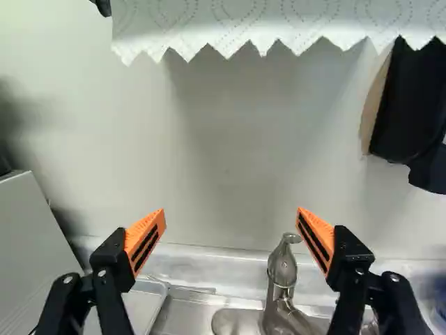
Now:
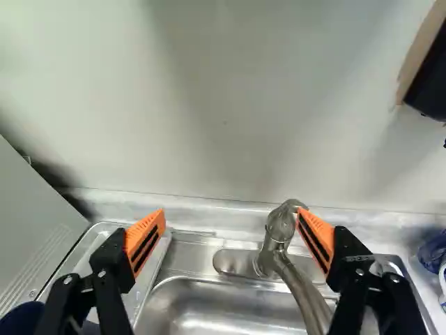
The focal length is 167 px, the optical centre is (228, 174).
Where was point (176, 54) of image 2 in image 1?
[193, 123]
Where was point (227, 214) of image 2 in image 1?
[228, 265]
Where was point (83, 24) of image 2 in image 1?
[129, 103]
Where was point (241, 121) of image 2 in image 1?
[240, 171]
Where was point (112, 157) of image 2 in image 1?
[124, 203]
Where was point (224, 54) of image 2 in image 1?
[227, 123]
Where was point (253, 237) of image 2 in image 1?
[257, 294]
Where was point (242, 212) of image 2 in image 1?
[244, 262]
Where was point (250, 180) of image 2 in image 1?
[250, 226]
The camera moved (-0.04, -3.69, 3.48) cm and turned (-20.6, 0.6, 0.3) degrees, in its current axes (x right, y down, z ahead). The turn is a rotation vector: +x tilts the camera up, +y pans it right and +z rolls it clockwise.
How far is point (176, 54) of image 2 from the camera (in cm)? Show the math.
In image 1: (193, 123)
Lens distortion: small
Corrected for the turn = (193, 123) rotated by (20.6, -0.6, -0.3) degrees = (183, 45)
Shift in y = 45 - 54 = -9 px, too small to triangulate
Depth by eye ≈ 21.9 cm
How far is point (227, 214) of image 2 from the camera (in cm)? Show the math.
In image 1: (228, 265)
Lens distortion: small
Corrected for the turn = (228, 265) rotated by (20.6, -0.6, -0.3) degrees = (227, 197)
Shift in y = 197 - 214 = -17 px
Pixels from centre = 197 - 174 = 23 px
Depth = (focal length * move down - pixels from centre * move ahead) / shift = (167 * (-3.69) - 23 * 3.48) / (-17) = (-616.23 - 80.04) / (-17) = -696.27 / (-17) = 41.0 cm
